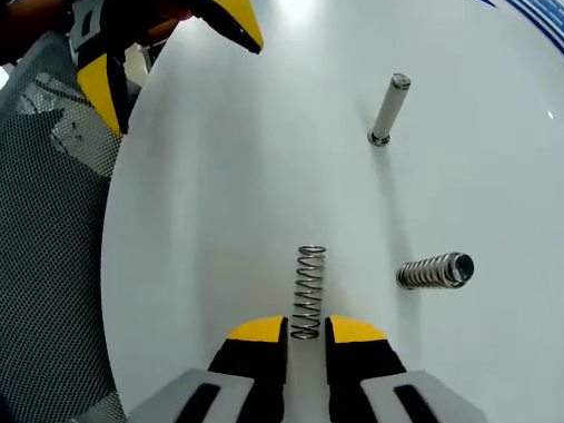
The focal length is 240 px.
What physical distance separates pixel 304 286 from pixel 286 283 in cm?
1.0

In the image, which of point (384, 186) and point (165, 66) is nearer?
point (384, 186)

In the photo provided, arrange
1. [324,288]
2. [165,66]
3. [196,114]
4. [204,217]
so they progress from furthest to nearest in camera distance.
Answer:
[165,66] > [196,114] > [204,217] > [324,288]

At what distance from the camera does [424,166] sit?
5.55 inches

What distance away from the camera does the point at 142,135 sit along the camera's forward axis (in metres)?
0.180

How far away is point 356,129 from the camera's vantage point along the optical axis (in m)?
0.156

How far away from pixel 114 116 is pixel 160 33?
2.636 feet

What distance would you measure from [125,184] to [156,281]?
3.46 inches

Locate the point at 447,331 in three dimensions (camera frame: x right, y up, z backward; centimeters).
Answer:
(10.0, -7.6, -10.5)

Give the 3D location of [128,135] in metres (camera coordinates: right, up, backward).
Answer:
(-0.151, 0.072, -0.184)

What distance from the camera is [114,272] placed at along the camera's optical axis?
0.465 feet

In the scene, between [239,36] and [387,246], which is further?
[387,246]

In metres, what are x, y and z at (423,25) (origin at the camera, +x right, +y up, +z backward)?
(0.192, 0.269, -0.209)

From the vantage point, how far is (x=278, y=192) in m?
0.146

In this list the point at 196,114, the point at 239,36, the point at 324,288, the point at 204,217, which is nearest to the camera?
the point at 239,36

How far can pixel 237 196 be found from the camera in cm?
14.8

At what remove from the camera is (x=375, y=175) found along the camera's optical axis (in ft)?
0.469

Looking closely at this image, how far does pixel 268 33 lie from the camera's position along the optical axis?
0.212m

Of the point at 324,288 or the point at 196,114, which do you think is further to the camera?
the point at 196,114

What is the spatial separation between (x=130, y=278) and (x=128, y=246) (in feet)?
0.078

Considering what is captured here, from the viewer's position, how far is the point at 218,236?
141mm

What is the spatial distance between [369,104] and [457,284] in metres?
0.148

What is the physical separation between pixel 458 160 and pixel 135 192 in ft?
0.831
